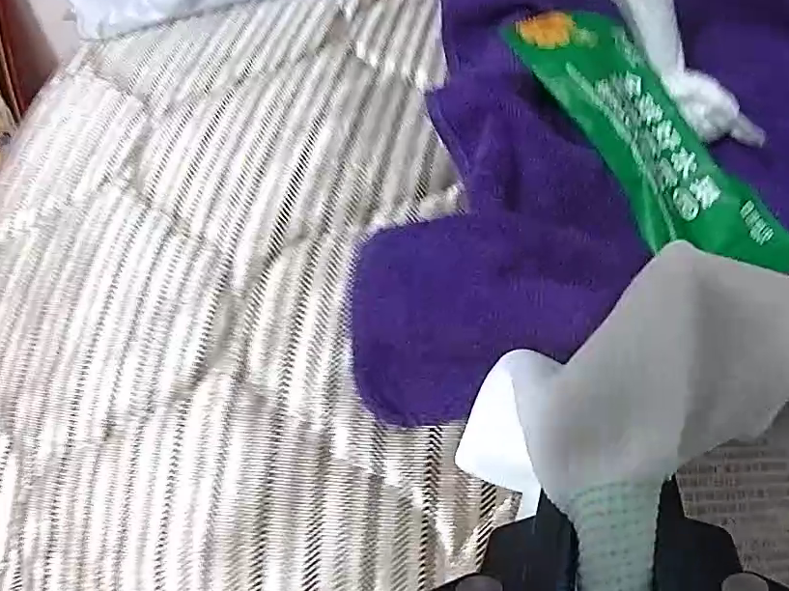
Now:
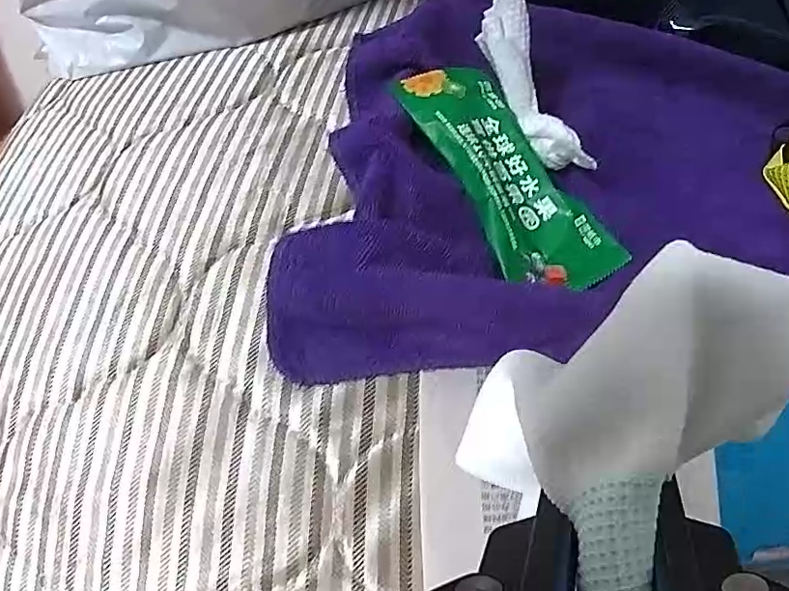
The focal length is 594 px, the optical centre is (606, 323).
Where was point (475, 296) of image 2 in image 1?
hidden
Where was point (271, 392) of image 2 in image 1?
[359, 435]
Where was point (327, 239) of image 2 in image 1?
[433, 243]
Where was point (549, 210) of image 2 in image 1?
[709, 194]
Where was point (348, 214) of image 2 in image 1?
[449, 195]
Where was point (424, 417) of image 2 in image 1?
hidden
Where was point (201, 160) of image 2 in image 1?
[258, 128]
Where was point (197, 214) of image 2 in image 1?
[254, 197]
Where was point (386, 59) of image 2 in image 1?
out of view
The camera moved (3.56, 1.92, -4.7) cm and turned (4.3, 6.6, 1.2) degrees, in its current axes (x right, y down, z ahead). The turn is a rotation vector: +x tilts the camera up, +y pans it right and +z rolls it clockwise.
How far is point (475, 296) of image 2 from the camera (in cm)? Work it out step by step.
In image 1: hidden, so can't triangulate
Depth ≈ 19.6 cm
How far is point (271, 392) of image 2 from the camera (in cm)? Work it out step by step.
In image 1: (359, 435)
Lens distortion: too large to triangulate
Depth ≈ 19.1 cm
